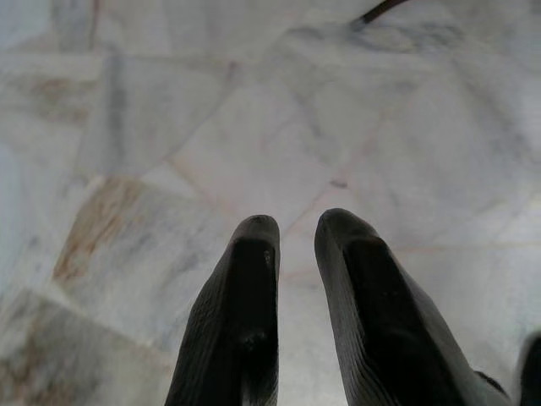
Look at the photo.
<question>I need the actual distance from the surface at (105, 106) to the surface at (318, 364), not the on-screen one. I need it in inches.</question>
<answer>roughly 31.0 inches</answer>
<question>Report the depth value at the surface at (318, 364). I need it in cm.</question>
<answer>Its depth is about 65.1 centimetres.</answer>
